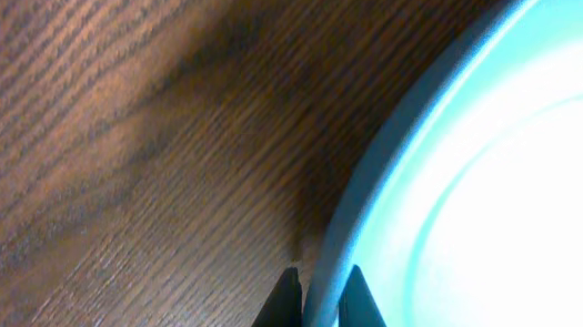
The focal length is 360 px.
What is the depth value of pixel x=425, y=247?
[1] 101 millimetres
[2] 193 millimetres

1

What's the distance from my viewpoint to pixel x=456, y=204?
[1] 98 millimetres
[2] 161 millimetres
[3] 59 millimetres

1

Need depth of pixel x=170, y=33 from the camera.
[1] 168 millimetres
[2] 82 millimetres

2

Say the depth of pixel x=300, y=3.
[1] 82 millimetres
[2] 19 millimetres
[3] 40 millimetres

1

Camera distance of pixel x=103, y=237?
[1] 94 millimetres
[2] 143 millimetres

1

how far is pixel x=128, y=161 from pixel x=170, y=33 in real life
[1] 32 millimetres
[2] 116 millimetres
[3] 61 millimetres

1

